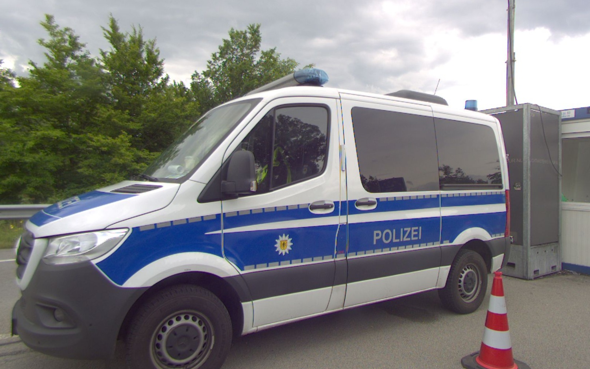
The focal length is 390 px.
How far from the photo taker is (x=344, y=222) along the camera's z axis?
135 inches

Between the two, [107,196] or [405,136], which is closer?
[107,196]

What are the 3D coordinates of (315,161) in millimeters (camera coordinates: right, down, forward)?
(192, -201, 3532)

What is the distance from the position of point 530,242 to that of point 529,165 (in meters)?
1.19

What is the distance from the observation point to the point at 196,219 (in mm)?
2760

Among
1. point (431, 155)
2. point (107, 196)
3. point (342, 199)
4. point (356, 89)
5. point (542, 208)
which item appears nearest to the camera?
point (107, 196)

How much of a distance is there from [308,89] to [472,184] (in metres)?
2.31

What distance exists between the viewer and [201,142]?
15.1 ft

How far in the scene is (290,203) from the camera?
3182 millimetres

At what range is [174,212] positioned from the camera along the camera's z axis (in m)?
2.70

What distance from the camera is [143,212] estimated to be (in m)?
2.62

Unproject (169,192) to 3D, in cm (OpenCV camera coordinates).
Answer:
(-87, 5, 272)

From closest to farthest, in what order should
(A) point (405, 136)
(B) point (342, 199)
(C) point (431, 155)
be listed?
(B) point (342, 199) → (C) point (431, 155) → (A) point (405, 136)

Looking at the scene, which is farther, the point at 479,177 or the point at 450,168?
the point at 479,177

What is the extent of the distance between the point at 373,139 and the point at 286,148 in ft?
3.69

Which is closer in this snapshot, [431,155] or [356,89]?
[356,89]

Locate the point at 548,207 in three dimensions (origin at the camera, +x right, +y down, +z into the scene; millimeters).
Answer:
(4393, 389, 6538)

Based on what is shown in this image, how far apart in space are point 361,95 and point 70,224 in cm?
257

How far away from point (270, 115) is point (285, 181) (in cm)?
79

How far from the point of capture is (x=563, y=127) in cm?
669

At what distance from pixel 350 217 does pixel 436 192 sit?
3.84ft

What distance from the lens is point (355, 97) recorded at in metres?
3.60

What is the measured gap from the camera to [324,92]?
342cm
